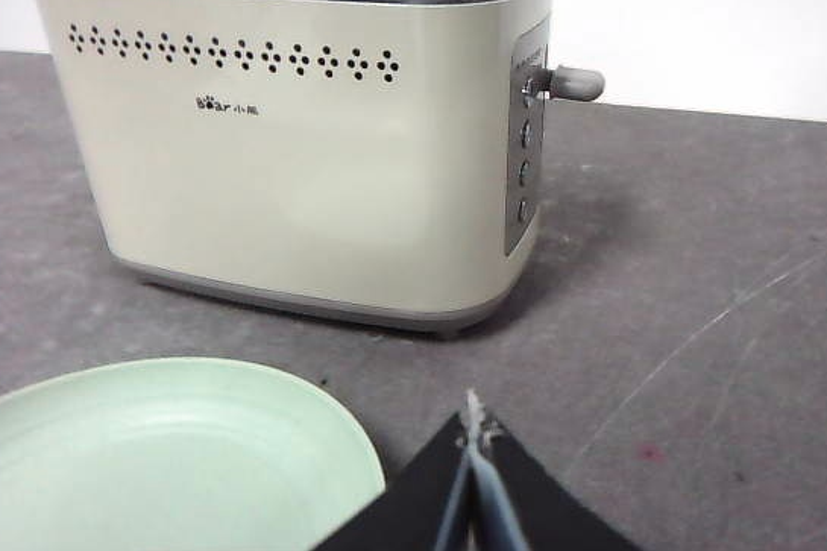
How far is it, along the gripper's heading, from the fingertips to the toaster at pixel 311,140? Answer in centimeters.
20.0 centimeters.
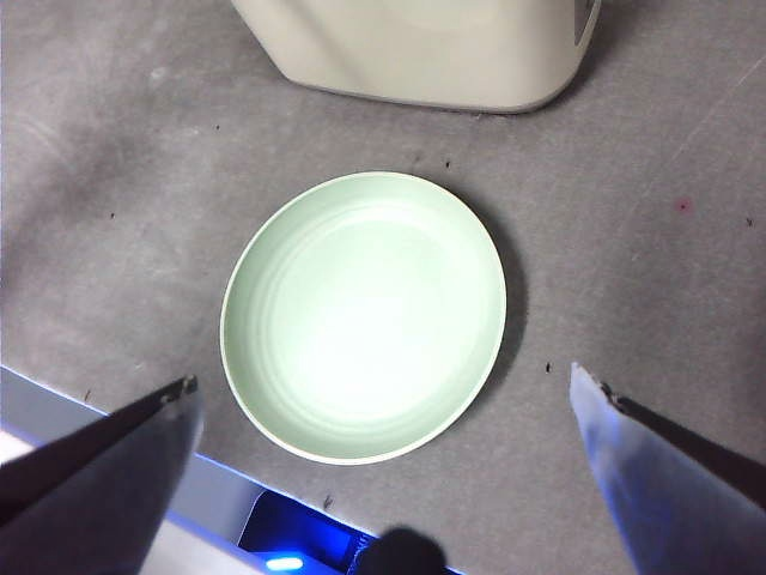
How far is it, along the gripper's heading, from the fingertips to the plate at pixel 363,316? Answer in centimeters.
22.5 centimeters.
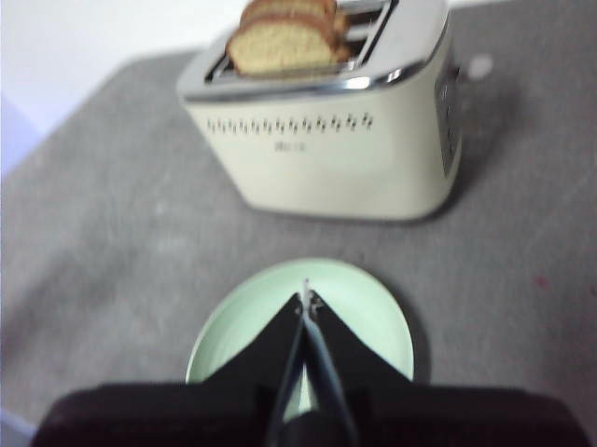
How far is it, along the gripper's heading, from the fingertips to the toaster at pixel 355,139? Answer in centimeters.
23.5 centimeters.
